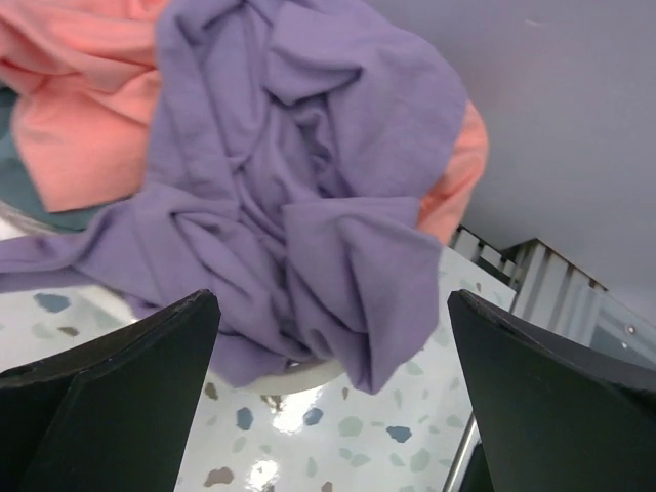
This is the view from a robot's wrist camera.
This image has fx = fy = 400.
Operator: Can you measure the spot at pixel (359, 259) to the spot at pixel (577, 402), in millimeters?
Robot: ~114 mm
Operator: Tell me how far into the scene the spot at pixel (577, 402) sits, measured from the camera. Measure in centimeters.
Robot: ~7.2 cm
